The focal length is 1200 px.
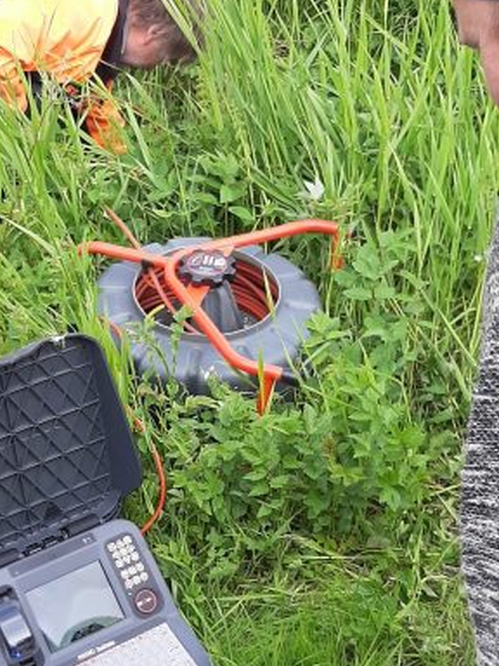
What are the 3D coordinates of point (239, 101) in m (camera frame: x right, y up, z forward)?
(-0.03, 0.63, 3.40)

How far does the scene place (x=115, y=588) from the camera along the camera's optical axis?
2.39m

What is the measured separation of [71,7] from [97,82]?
0.69 ft

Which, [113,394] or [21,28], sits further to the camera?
[21,28]

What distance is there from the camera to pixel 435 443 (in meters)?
2.78

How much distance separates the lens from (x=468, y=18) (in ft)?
4.61

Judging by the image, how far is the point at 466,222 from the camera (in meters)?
3.11

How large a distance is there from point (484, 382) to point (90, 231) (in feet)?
7.37

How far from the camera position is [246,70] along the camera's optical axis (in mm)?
3430

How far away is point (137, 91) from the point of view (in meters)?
3.62

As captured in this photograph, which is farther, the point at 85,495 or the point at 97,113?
the point at 97,113

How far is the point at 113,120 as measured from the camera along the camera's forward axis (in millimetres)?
3414

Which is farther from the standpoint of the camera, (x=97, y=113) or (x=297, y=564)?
(x=97, y=113)

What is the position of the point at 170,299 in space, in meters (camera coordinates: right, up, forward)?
(-0.19, 0.08, 2.89)

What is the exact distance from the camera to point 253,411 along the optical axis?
2.66m

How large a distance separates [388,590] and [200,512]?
0.44 metres

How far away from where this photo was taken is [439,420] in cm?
289

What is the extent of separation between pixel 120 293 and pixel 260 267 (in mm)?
357

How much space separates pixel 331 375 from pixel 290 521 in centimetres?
33

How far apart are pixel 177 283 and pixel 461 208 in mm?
790

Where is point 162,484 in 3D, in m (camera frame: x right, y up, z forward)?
(-0.19, -0.33, 2.58)
